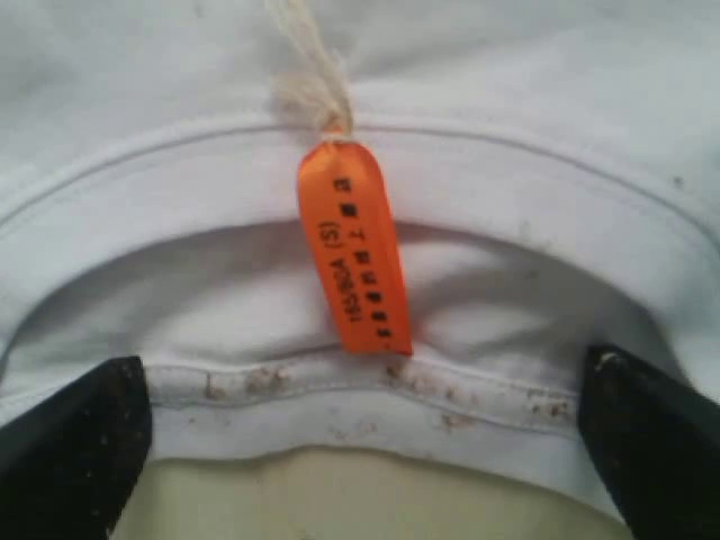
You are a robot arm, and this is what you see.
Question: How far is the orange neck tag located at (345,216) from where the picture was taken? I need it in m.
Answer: I'd say 0.099 m.

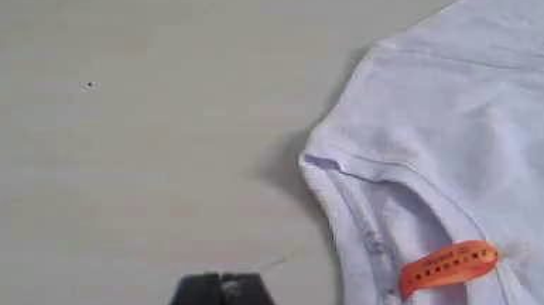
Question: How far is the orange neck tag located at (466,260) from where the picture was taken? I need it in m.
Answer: I'd say 0.337 m.

